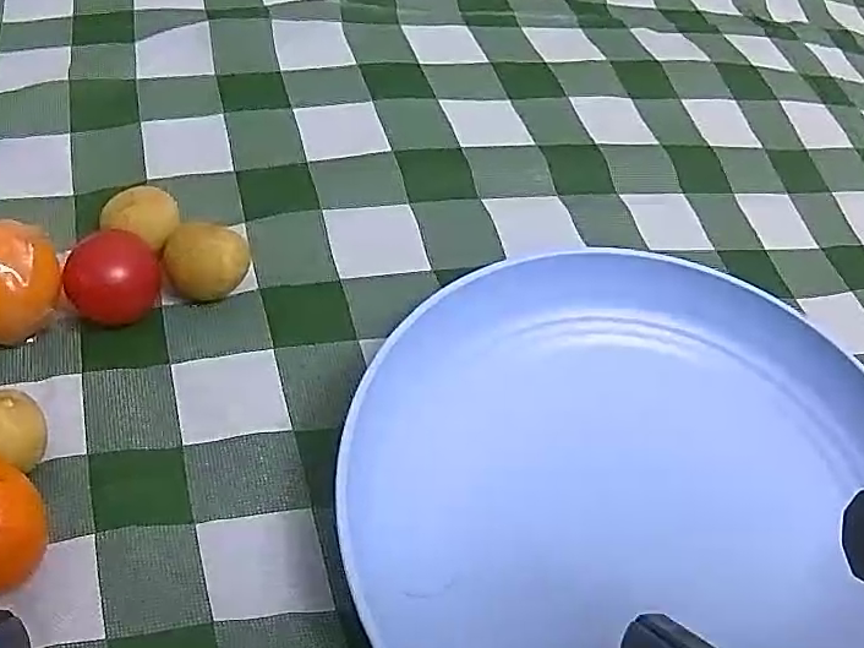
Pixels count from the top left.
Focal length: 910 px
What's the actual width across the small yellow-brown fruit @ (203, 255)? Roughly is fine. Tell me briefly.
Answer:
Roughly 3cm.
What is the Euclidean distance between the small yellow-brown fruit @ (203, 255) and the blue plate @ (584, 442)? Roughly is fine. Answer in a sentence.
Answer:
It's about 13cm.
